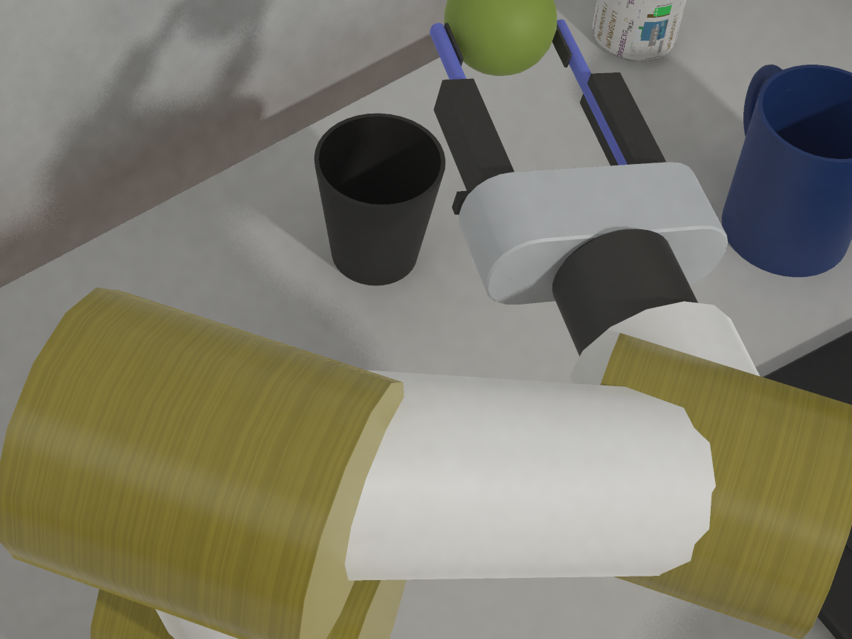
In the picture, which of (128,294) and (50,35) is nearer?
(128,294)

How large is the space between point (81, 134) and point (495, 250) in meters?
0.446

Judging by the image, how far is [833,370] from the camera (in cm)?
103.0

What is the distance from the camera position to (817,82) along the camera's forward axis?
3.510ft

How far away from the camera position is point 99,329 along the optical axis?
1.783 feet

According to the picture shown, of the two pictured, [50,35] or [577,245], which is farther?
[50,35]

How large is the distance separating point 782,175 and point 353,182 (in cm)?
28.2

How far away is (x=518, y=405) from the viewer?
61.0 cm

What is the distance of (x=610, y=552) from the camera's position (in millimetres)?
629

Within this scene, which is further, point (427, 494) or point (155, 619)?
point (155, 619)

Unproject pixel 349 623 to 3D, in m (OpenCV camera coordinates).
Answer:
(-0.032, 0.127, 0.661)

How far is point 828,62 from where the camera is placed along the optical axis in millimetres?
1235

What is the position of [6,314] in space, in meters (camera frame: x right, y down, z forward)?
(-0.273, -0.003, 1.031)

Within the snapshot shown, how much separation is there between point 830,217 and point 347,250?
1.047 feet

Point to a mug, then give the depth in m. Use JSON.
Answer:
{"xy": [789, 184], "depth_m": 1.031}

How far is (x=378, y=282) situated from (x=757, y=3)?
431 millimetres

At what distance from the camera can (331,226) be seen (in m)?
1.031

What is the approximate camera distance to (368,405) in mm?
533
